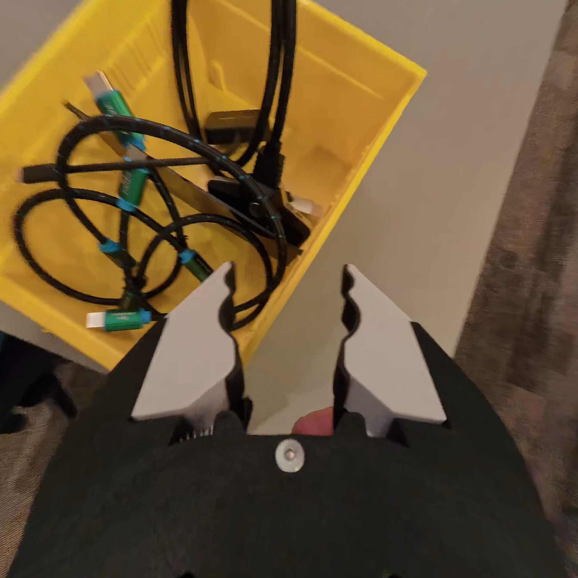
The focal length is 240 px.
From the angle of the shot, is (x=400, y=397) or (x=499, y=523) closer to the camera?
(x=499, y=523)

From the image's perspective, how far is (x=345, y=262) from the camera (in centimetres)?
25.0

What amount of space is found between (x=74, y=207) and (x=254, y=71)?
196mm

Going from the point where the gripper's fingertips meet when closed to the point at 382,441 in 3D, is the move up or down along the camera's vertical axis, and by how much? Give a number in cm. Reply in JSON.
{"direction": "down", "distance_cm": 4.7}

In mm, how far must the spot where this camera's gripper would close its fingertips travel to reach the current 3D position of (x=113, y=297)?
188

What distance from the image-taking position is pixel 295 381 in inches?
9.23

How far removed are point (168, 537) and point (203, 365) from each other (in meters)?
0.038

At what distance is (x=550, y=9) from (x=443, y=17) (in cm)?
13.6

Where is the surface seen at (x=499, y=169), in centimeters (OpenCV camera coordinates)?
(23.3, -13.2, 26.8)

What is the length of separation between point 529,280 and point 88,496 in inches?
54.42

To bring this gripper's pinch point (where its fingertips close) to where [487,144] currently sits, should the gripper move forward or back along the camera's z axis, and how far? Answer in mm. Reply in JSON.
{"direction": "forward", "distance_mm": 119}

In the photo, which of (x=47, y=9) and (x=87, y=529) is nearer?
(x=87, y=529)

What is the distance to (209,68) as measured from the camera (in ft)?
0.820

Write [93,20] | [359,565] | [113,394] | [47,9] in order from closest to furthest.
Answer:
[359,565]
[113,394]
[93,20]
[47,9]

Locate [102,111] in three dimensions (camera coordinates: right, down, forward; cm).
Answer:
(-11.2, -10.7, 14.7)

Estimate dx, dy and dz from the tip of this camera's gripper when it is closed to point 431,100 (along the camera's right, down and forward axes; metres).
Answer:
(0.161, -0.199, 0.123)

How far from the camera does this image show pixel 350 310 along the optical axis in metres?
0.103

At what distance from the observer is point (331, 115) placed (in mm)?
224

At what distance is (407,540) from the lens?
0.130 feet

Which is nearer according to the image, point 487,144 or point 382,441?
point 382,441

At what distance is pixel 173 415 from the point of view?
60 mm

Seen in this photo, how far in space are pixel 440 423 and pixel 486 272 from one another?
120.0 cm

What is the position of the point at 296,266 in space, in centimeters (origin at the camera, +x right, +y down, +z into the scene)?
(0.5, -1.4, 15.0)

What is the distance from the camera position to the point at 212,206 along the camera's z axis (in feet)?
0.641

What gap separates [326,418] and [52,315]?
0.218 m

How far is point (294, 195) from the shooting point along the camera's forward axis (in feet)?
0.771

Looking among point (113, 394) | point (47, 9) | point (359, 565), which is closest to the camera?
point (359, 565)
